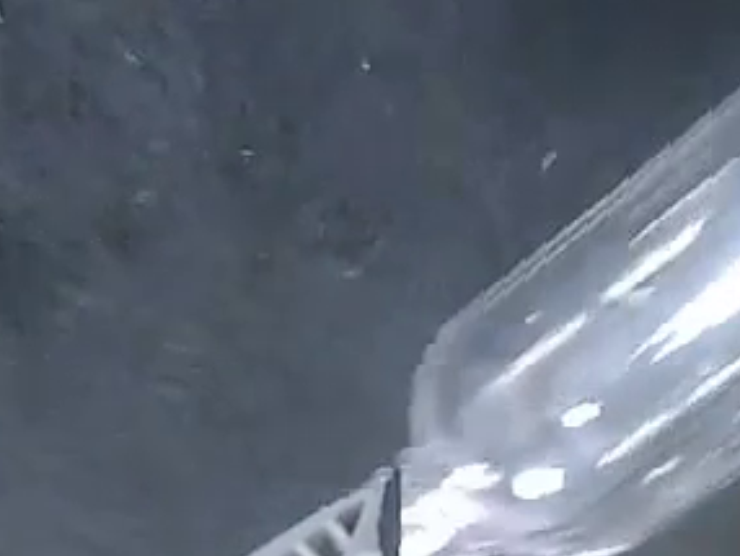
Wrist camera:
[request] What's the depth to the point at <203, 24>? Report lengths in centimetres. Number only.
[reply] 16.8
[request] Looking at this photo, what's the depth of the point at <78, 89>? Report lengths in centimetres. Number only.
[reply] 17.3
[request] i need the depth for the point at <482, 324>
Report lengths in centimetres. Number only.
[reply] 18.2
